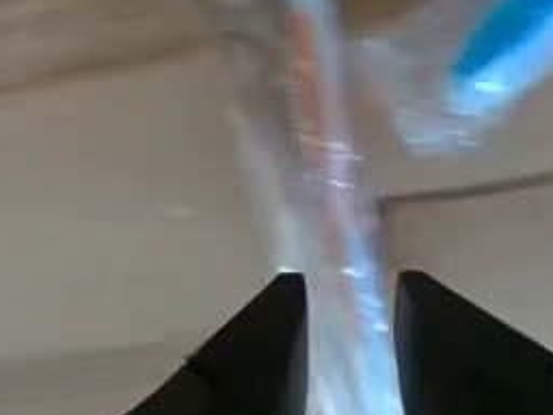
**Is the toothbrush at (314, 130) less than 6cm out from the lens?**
no

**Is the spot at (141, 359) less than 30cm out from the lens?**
yes

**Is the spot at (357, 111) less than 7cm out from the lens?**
no

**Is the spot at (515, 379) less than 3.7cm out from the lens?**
no

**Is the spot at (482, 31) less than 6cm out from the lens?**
no

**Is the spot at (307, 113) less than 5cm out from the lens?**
no

